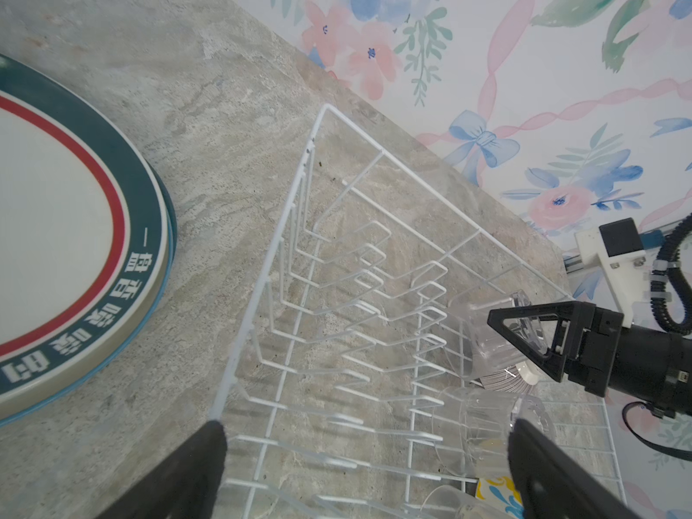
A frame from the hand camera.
Seen from my wrist camera, is the plate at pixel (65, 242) above or below my line, and how far? Report lengths in mm. Answer in JSON. Positive means up. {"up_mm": 20}
Looking down the gripper's axis, how far ahead of the tips is the plate? Report lengths in mm. Answer in JSON. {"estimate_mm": 109}
I'm aiming for the plate: left or right from here? Answer in JSON. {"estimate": "left"}
